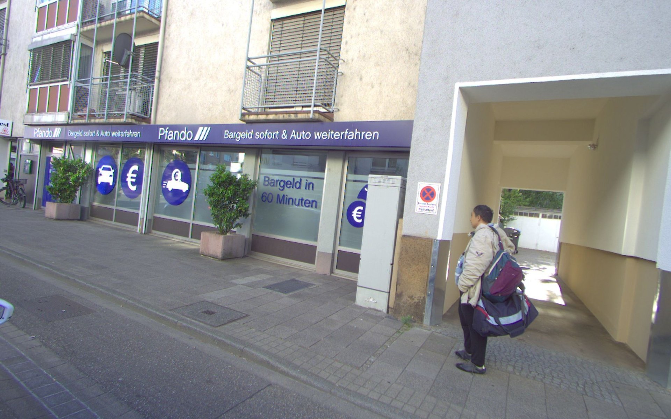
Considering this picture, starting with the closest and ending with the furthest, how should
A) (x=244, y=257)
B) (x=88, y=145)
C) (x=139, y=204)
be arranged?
(x=244, y=257) < (x=139, y=204) < (x=88, y=145)

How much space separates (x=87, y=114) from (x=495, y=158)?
12.1 meters

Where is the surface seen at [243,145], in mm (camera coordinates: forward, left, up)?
(7591, 2056, 1555)

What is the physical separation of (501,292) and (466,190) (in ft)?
10.4

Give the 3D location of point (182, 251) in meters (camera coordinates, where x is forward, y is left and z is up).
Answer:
(7.79, 3.50, -0.72)

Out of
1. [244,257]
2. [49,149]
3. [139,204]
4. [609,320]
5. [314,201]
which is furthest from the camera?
[49,149]

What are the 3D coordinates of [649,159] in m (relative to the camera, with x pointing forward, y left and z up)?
(4.74, -4.30, 0.79)

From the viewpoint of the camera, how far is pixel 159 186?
9.79 metres

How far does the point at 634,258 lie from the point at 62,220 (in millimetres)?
13854

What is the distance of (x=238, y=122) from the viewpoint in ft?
26.9

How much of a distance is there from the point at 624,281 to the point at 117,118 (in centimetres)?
1176

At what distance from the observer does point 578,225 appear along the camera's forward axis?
361 inches

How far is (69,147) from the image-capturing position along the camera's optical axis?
11.9m

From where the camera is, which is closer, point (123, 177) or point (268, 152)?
point (268, 152)

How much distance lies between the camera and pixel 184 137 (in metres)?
8.32

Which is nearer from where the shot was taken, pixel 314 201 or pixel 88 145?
pixel 314 201

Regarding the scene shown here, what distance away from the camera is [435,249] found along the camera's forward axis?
4.51 meters

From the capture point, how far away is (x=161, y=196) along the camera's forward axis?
984 cm

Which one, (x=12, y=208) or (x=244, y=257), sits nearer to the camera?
(x=244, y=257)

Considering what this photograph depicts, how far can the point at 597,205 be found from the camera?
7.13 metres

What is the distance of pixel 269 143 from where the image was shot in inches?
279

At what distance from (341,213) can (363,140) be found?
1.52 meters

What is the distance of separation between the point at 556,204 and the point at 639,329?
33.8 metres
